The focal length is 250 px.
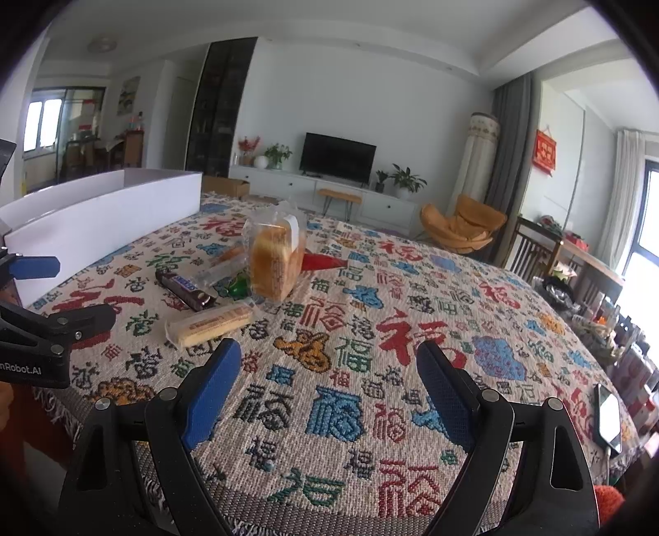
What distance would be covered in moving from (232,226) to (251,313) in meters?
0.329

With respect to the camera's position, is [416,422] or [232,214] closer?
[416,422]

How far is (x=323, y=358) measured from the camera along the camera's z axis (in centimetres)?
24.0

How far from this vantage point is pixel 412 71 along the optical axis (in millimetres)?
2270

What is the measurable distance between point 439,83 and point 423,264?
3.120 metres

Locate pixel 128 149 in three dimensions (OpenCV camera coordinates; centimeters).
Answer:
(-315.9, -197.7, 277.6)

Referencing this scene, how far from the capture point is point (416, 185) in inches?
108.65

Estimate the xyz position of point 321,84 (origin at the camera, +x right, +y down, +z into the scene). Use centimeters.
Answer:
(-5.4, -232.9, 252.0)

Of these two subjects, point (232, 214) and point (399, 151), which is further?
point (399, 151)

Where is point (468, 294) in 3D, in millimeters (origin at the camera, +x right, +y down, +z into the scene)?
(285, 43, 451)

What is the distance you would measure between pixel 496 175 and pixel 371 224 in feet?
5.238

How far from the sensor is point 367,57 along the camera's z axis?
2290mm

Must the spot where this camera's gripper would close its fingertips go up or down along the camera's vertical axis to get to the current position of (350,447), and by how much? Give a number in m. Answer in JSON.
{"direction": "down", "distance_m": 0.092}

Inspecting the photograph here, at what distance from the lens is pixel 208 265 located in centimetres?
35.4

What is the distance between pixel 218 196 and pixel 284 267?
61.5 centimetres

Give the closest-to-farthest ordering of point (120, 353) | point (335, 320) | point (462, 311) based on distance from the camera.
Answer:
point (120, 353) → point (335, 320) → point (462, 311)

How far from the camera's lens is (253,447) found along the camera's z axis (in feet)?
0.458

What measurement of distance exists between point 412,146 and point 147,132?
4.076 m

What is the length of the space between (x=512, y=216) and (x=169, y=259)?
108.17 inches

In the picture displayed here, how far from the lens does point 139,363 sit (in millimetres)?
172

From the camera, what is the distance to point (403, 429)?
0.176 meters

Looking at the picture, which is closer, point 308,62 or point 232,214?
point 232,214

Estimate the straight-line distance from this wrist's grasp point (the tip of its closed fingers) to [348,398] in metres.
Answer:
0.102

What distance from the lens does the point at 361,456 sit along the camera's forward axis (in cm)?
14.9

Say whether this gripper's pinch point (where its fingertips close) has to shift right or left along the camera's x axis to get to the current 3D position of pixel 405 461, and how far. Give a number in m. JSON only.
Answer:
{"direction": "right", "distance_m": 0.059}

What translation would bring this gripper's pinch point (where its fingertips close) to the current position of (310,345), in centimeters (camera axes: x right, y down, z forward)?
(-1.7, 3.8, 12.5)

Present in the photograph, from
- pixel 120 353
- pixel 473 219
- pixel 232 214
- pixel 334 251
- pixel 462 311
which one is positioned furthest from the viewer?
pixel 473 219
